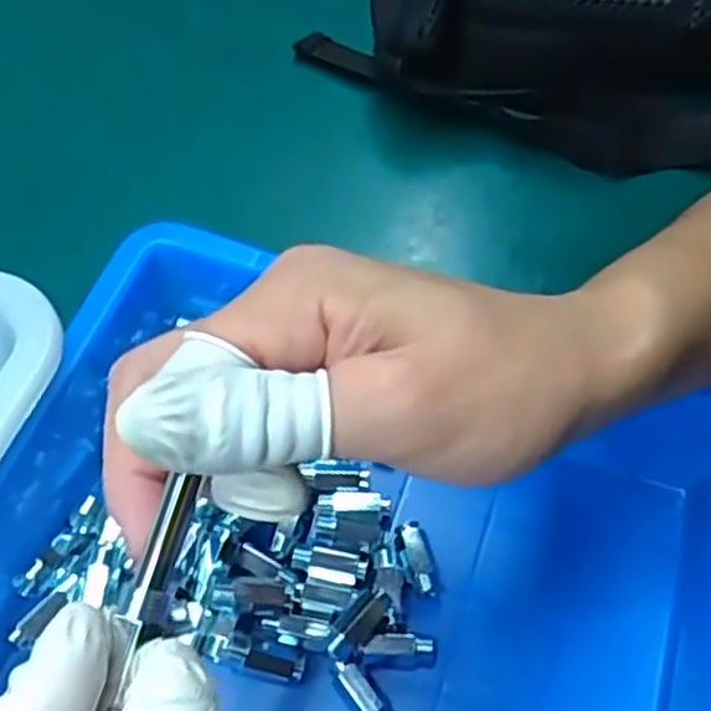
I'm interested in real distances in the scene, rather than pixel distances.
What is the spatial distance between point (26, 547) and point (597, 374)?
201mm

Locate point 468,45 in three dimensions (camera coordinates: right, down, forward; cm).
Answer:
(5.7, -15.4, 40.9)

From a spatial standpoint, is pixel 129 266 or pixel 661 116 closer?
pixel 129 266

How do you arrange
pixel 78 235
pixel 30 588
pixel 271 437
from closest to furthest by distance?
1. pixel 271 437
2. pixel 30 588
3. pixel 78 235

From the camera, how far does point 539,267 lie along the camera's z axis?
0.383m

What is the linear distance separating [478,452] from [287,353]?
48 millimetres

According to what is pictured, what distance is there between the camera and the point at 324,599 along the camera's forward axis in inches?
11.27

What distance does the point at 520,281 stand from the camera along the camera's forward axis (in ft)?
1.263

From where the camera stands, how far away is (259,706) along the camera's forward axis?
0.889 ft

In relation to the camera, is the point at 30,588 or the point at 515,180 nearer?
the point at 30,588

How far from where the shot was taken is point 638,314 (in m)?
0.208

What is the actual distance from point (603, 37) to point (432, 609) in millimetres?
290

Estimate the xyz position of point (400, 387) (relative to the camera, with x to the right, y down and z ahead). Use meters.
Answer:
(0.010, 0.007, 0.169)

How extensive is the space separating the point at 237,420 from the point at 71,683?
58 mm

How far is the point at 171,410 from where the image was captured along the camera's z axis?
6.40 inches

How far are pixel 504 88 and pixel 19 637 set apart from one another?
32.4cm

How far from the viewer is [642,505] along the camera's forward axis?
0.294 m

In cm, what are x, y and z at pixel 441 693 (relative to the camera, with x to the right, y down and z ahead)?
(3.0, 11.8, 27.6)

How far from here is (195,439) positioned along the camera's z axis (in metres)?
0.164

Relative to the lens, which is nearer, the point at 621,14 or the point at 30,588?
the point at 30,588

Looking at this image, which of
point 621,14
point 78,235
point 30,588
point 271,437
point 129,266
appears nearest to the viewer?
point 271,437

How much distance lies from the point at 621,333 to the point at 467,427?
0.182ft

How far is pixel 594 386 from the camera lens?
0.192 meters
